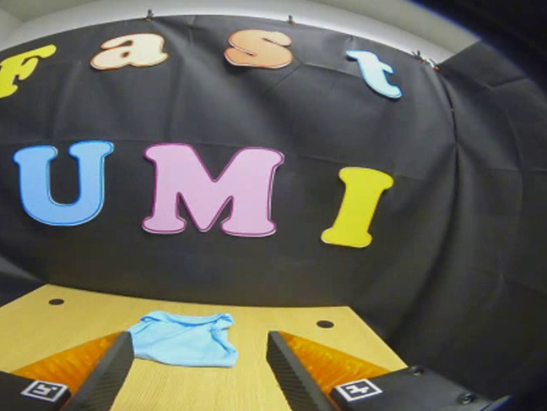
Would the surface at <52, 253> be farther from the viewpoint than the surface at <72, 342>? Yes
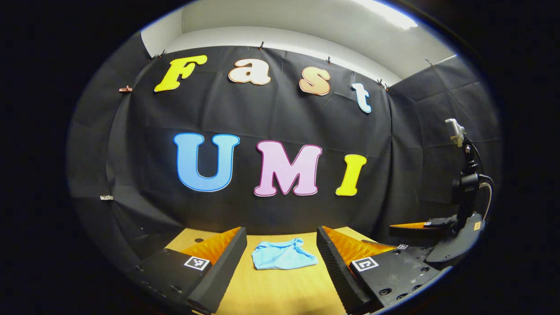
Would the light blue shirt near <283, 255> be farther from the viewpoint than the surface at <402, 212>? No
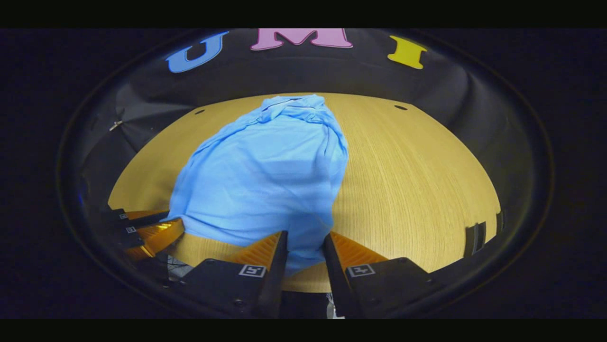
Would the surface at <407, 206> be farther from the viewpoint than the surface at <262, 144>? No
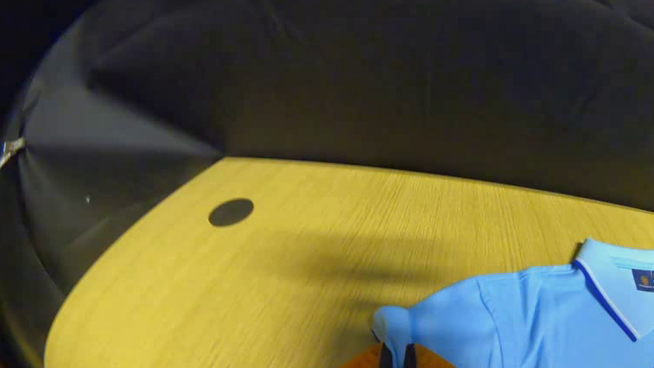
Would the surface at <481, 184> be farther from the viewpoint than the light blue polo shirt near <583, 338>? Yes
